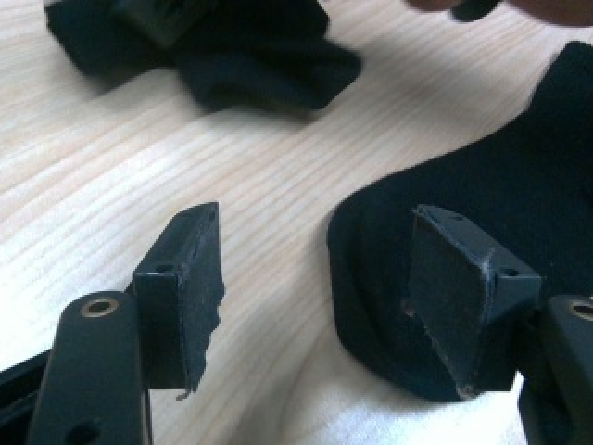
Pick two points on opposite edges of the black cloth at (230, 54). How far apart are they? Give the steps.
True size: about 13.0 cm
Endpoints: (69, 54), (354, 54)
Apparent size = 354 - 69 = 285 px
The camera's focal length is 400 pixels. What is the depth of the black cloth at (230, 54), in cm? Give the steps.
Depth = focal length * true size / apparent size = 400 * 13.0 / 285 = 18.2 cm
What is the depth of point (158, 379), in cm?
7.4
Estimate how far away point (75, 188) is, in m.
0.142
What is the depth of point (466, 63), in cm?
23.1
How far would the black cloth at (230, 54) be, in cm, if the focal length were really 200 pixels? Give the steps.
Depth = focal length * true size / apparent size = 200 * 13.0 / 285 = 9.1 cm
